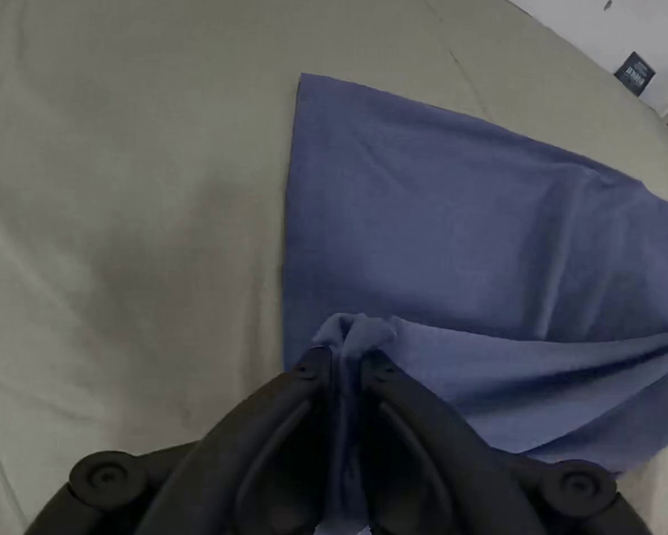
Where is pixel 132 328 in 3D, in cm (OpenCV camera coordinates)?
(-9.0, 3.0, 12.6)

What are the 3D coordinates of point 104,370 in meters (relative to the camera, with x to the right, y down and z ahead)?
(-0.102, 0.049, 0.117)

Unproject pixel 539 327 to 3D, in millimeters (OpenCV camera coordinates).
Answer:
(131, 43, 178)

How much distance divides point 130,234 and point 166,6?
23.6 cm

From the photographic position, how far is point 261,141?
0.574ft

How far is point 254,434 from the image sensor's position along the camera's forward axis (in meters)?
0.069

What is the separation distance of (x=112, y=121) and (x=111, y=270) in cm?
9.8

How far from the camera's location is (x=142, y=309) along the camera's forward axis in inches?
5.12

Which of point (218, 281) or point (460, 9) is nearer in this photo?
point (218, 281)

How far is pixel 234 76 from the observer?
0.188m

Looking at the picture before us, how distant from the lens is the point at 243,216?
0.157 m

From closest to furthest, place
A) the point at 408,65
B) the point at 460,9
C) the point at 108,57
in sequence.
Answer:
the point at 108,57
the point at 408,65
the point at 460,9

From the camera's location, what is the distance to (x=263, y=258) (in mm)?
153

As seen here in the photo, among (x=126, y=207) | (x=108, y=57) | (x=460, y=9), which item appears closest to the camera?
(x=126, y=207)

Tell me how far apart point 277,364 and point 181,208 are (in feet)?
0.294

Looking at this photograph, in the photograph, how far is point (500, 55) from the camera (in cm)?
32.5

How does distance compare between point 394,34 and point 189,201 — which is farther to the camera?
point 394,34

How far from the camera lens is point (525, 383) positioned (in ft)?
0.510

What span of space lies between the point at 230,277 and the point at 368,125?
13.0 cm

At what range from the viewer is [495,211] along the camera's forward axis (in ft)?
0.660

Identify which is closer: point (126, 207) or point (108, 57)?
point (126, 207)

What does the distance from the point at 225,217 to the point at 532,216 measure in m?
0.211

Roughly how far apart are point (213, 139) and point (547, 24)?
102.4 centimetres
